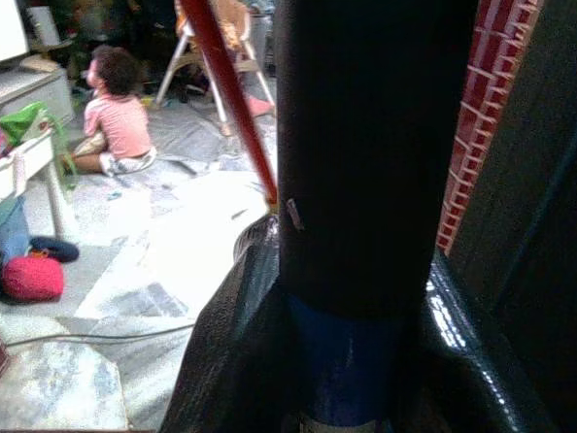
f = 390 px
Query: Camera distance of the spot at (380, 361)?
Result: Estimated at 6.3 cm.
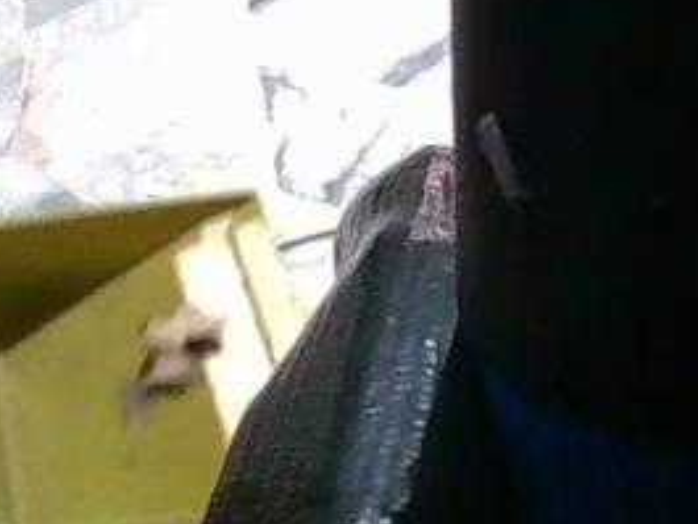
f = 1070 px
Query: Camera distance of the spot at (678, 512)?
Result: Estimated at 6.0 cm.
